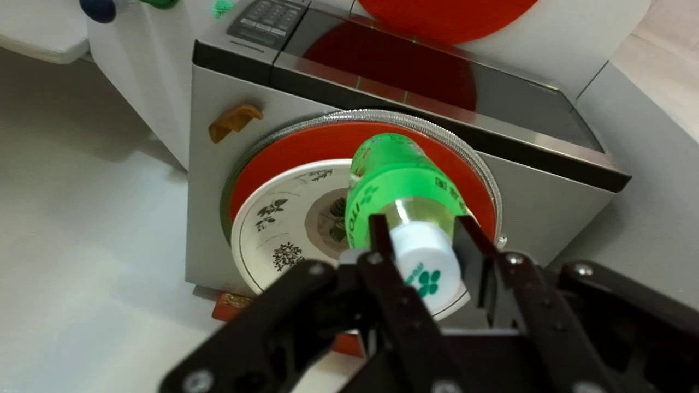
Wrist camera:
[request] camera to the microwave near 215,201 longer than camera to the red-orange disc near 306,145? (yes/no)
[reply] yes
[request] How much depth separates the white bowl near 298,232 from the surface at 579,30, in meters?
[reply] Approximately 0.100 meters.
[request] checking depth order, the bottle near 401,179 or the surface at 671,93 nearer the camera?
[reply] That would be the bottle near 401,179.
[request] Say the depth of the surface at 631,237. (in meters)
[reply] It's about 0.558 meters away.
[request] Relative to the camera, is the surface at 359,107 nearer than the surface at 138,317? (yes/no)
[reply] yes
